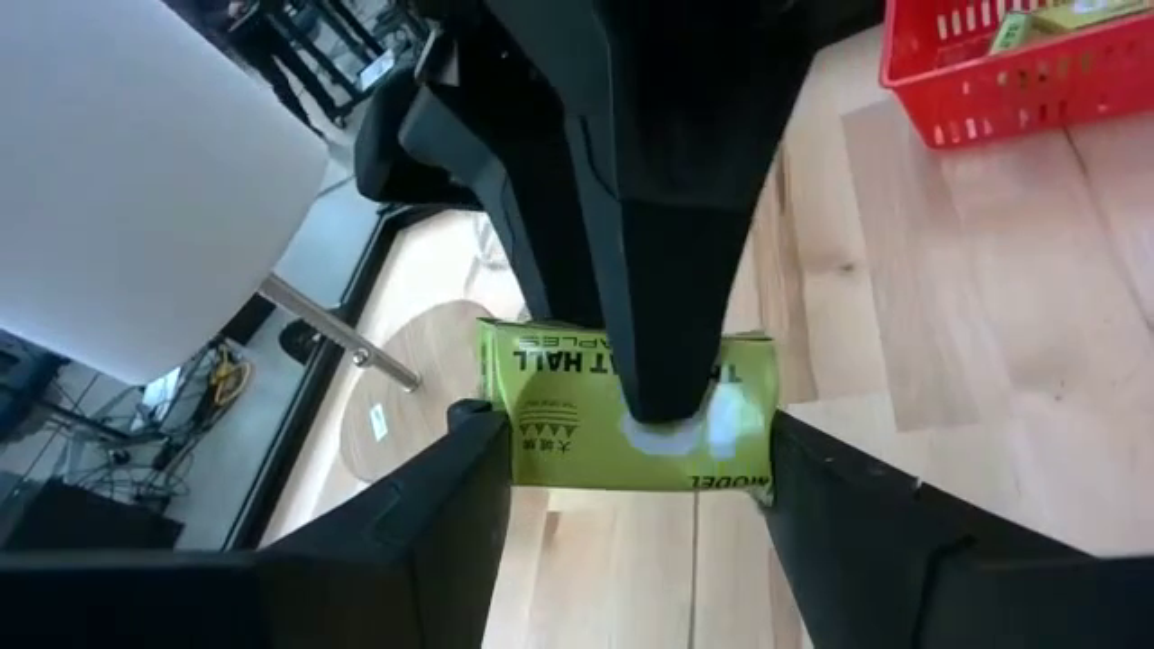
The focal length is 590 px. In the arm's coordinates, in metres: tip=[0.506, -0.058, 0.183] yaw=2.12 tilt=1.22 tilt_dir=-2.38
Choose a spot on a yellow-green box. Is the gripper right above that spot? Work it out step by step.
Yellow-green box: at (622, 408)
Where the gripper would land: (635, 431)
Gap right in the picture ~ 0.002 m
Gap up in the picture ~ -0.004 m
Picture right, in the arm's axes = (cos(yaw), sin(yaw)) = (cos(2.12), sin(2.12)) = (-0.522, 0.853)
Picture up, in the arm's axes = (-sin(yaw), cos(yaw)) = (-0.853, -0.522)
Move = gap right * picture right + gap up * picture up = 0.002 * (-0.522, 0.853) + (-0.004) * (-0.853, -0.522) = (0.002, 0.004) m
Goal = tip + move = (0.506, -0.058) + (0.002, 0.004) = (0.508, -0.054) m
Distance to move = sqrt(0.002**2 + 0.004**2) = 0.004 m
Lined up (within 0.02 m)? 0.004 < 0.02, so yes
